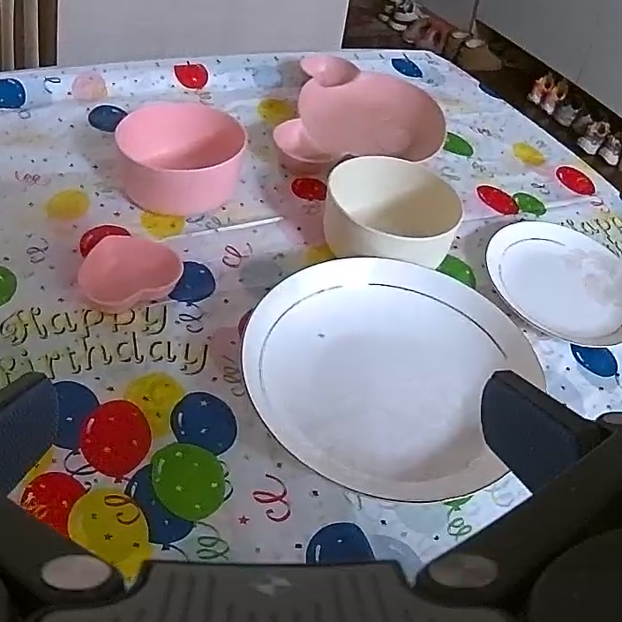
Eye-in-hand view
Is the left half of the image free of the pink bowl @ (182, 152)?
no
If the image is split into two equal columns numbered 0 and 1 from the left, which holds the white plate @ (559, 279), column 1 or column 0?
column 1
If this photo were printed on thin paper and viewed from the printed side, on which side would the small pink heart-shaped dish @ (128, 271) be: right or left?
left
